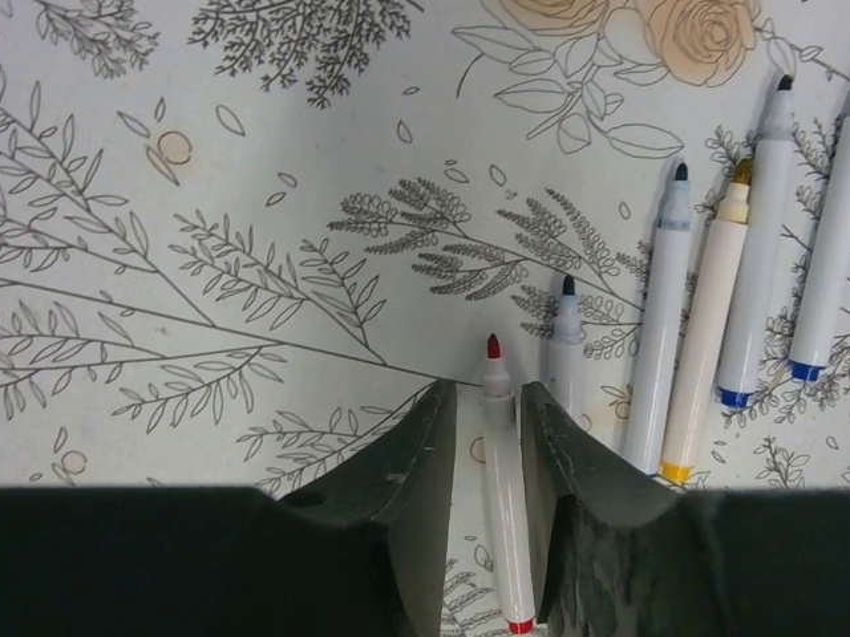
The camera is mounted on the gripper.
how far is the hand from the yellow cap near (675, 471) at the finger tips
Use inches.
approx. 2.3 in
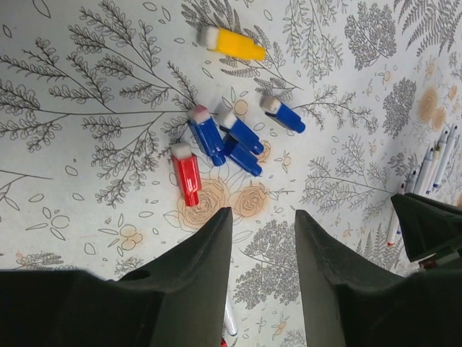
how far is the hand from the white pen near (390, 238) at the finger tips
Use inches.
approx. 12.4 in
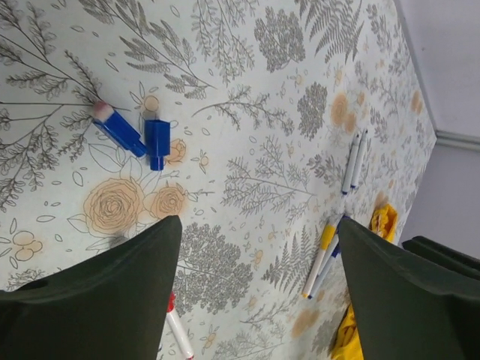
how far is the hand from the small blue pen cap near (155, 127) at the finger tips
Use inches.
approx. 4.1 in
